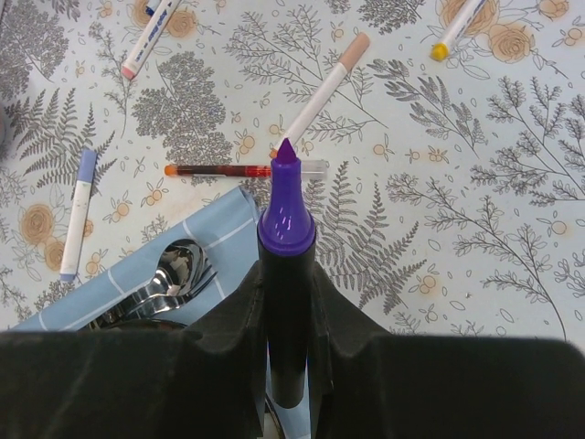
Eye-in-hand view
[request] What's the distance from my viewpoint to the thick dark purple marker seen at (287, 215)? Report lengths in mm.
[reply] 92 millimeters
[request] What's the distance from my viewpoint to the point at (171, 316)? Report lengths in mm.
[reply] 295 millimeters
[request] What's the distance from my viewpoint to the point at (159, 137)? Report lengths in mm.
[reply] 327 millimeters
[request] What's the distance from my viewpoint to the point at (278, 355)? Report lengths in mm.
[reply] 123 millimeters
